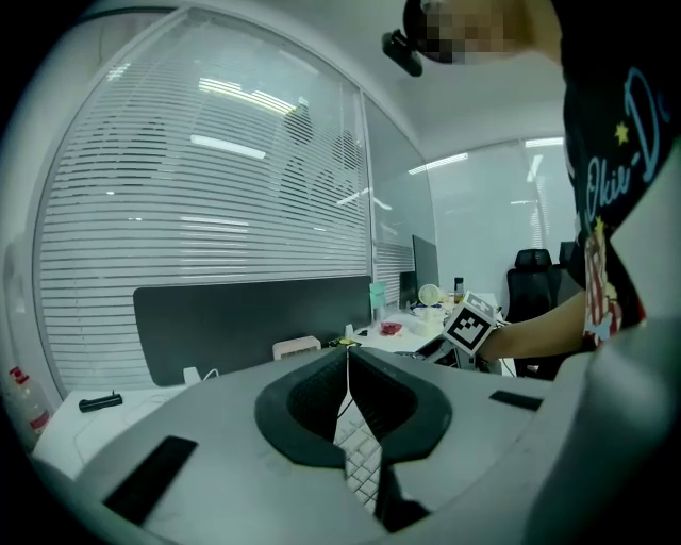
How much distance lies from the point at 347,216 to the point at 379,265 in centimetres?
31.7

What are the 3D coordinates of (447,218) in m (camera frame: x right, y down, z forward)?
(1.193, -0.601, 1.621)

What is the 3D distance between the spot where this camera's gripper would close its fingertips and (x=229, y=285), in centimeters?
37.2

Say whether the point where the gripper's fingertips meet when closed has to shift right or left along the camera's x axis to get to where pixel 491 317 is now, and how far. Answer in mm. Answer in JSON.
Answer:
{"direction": "right", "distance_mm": 219}

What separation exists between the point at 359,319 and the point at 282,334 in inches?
13.70

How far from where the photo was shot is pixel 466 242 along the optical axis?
1.50 meters

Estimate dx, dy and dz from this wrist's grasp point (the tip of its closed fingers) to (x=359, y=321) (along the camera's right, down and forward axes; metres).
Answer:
(0.059, 0.172, 0.574)

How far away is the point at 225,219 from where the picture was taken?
1.266ft

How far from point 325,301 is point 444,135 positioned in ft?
7.88

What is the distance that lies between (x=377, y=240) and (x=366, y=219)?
12.5 cm

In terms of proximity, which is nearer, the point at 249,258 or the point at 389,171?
the point at 249,258

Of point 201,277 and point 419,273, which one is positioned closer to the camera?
point 201,277

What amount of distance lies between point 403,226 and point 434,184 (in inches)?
44.42

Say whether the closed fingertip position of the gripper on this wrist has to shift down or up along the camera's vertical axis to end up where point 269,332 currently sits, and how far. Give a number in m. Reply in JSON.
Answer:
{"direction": "down", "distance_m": 0.122}

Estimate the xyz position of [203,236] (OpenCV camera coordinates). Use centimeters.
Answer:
(-37.6, -9.1, 34.7)

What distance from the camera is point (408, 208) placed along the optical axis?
3.940ft

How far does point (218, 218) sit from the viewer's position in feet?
1.23

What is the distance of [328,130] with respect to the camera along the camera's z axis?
65.7 cm

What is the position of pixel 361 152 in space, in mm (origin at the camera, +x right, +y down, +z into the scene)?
(103, -702, 826)

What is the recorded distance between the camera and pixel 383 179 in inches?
37.45

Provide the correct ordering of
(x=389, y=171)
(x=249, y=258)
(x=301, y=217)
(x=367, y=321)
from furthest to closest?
(x=389, y=171)
(x=367, y=321)
(x=301, y=217)
(x=249, y=258)

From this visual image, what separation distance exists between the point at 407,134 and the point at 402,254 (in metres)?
1.37

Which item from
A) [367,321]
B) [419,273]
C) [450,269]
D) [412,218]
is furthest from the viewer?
[450,269]

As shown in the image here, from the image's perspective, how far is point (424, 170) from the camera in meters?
1.62

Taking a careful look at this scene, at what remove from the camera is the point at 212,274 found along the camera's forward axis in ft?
1.20

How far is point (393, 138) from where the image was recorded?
3.667 ft

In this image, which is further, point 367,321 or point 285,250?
point 367,321
